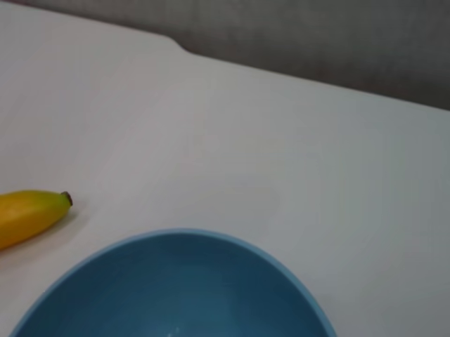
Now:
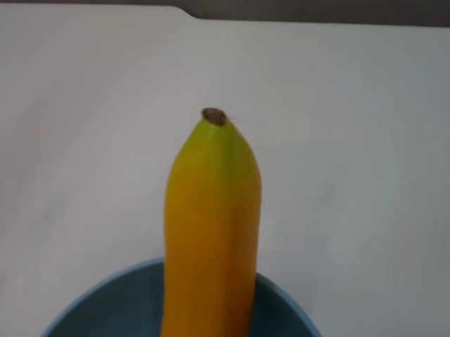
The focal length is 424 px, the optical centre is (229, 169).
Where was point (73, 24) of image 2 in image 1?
[65, 34]
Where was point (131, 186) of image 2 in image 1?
[104, 198]
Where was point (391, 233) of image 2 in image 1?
[342, 275]
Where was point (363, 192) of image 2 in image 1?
[322, 235]
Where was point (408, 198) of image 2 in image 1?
[360, 245]
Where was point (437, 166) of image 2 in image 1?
[389, 220]
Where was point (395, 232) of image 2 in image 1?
[346, 275]
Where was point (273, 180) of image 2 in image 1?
[242, 212]
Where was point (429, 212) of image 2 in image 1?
[378, 260]
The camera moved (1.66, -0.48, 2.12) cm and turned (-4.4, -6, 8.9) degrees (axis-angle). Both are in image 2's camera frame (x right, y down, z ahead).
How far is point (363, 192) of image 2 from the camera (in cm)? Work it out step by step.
Match in image 1: (322, 235)
Lens distortion: small
Without the rotation = (322, 235) rotated by (4.4, 6, -8.9) degrees = (376, 185)
Shift in x = 376 - 363 = 13 px
Pixels from centre = 376 - 229 = 147 px
Depth = (focal length * move right - pixels from centre * move ahead) / shift = (424 * 1.66 - 147 * 2.12) / 13 = (703.84 - 311.64) / 13 = 392.2 / 13 = 30.2 cm
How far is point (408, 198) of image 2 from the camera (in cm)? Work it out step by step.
Match in image 1: (360, 245)
Lens distortion: small
Without the rotation = (360, 245) rotated by (4.4, 6, -8.9) degrees = (417, 189)
Shift in x = 417 - 408 = 9 px, too small to triangulate
Depth by eye ~ 28.4 cm
